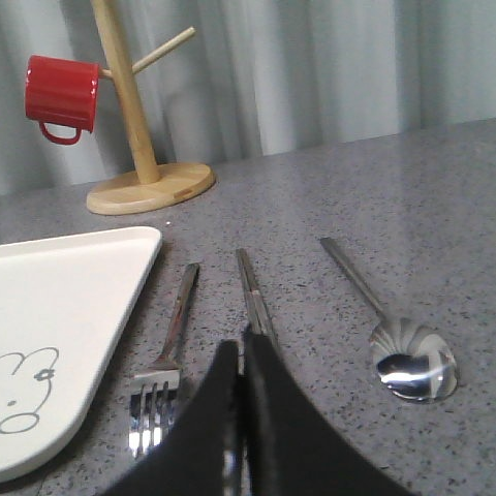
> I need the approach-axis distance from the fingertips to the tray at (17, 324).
In the gripper's forward direction, the gap from the tips to the tray measures 0.208 m.
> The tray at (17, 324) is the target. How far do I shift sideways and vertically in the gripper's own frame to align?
In the end effector's frame, pointing the fingers straight at the tray at (17, 324) calls for a shift of 0.154 m left and 0.109 m down.
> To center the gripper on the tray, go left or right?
To center on the tray, the arm must translate left.
